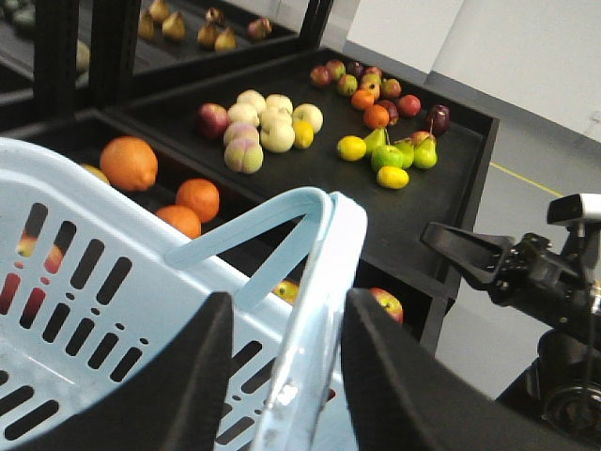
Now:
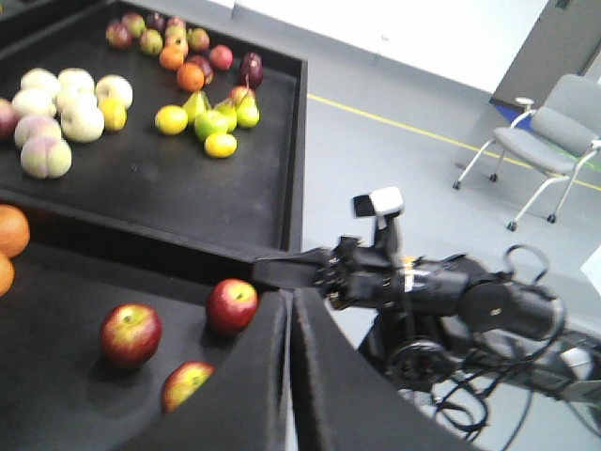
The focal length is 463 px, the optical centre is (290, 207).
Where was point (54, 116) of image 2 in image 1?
[257, 127]
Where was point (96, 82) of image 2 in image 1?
[294, 107]
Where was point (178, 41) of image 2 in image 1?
[372, 86]
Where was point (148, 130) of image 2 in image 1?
[330, 153]
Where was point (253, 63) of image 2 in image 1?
[440, 112]
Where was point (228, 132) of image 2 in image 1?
[402, 167]
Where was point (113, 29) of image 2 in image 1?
[317, 70]
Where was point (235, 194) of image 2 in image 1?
[398, 223]
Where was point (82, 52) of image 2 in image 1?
[288, 85]
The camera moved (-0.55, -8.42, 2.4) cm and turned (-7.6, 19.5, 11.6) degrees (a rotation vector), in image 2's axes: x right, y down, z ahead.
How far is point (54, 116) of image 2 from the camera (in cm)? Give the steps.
Same point in image 1: (257, 127)
Lens distortion: small
Without the rotation = (257, 127) rotated by (7.6, -19.5, -11.6) degrees = (60, 78)
Shift in y = 78 - 116 = -38 px
Pixels from centre = 78 - 207 = -129 px
Depth = (focal length * move down - pixels from centre * move ahead) / shift = (463 * (-8.42) - (-129) * 2.4) / (-38) = (-3898.46 - (-309.6)) / (-38) = -3588.86 / (-38) = 94.4 cm
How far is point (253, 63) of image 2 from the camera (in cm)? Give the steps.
Same point in image 1: (440, 112)
Lens distortion: small
Without the rotation = (440, 112) rotated by (7.6, -19.5, -11.6) degrees = (253, 39)
Shift in y = 39 - 63 = -24 px
Pixels from centre = 39 - 207 = -168 px
Depth = (focal length * move down - pixels from centre * move ahead) / shift = (463 * (-8.42) - (-168) * 2.4) / (-24) = (-3898.46 - (-403.2)) / (-24) = -3495.26 / (-24) = 145.6 cm
